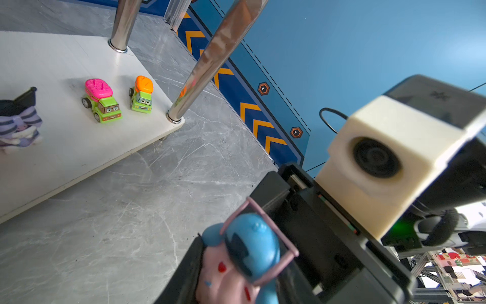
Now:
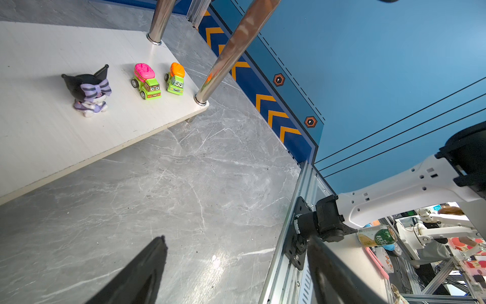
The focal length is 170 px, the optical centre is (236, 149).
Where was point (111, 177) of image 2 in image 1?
[54, 222]
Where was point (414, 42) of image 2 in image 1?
[398, 57]
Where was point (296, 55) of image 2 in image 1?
[281, 64]
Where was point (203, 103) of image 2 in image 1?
[178, 121]
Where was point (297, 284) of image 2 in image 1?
out of view
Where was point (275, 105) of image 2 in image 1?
[260, 114]
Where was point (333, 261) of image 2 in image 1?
on the gripper
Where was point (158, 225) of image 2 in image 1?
[117, 276]
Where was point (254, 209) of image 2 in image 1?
hidden
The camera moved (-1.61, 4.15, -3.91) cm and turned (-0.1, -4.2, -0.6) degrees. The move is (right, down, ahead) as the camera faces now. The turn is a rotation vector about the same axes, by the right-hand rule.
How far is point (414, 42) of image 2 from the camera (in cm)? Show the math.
Same point in image 1: (398, 57)
Lens distortion: small, but non-square pixels can throw off triangulation
Depth by eye ≈ 45.5 cm
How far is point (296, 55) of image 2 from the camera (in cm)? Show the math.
Same point in image 1: (281, 64)
Lens distortion: small, but non-square pixels can throw off triangulation
Depth by eye ≈ 59.5 cm
